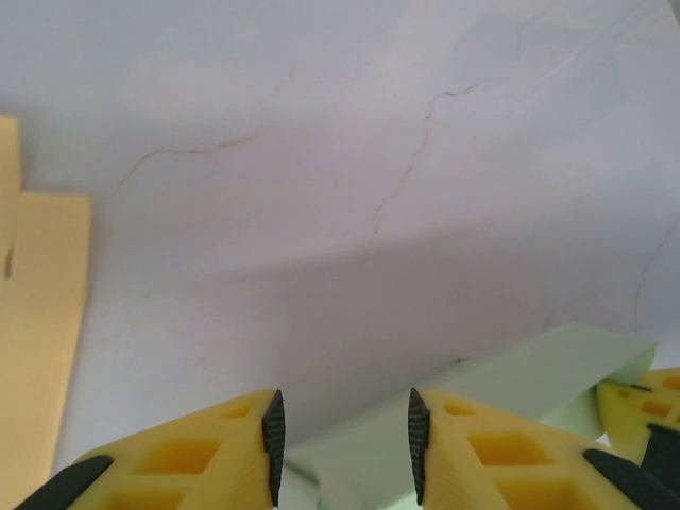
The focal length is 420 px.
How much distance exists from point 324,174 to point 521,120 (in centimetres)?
22.2

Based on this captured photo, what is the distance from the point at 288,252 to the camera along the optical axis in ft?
0.894

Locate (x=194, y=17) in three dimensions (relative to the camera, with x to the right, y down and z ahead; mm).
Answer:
(-104, -170, 297)

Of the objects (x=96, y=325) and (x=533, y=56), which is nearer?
(x=96, y=325)

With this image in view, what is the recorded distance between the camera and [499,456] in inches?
2.81

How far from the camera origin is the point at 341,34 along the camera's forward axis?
344 mm

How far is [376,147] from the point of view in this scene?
32.4cm

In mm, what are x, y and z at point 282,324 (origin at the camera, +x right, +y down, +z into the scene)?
(-36, 43, 257)

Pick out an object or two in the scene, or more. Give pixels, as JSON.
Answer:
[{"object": "box", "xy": [531, 377]}]

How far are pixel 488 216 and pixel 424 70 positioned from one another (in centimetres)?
14.1

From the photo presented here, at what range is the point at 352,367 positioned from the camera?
10.49 inches

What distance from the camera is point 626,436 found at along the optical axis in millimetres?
179

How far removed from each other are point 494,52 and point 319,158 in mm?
241

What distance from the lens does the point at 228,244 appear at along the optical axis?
0.851 feet

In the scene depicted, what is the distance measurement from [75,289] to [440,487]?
21.5 centimetres

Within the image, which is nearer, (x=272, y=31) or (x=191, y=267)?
(x=191, y=267)

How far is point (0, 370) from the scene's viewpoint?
19.8cm
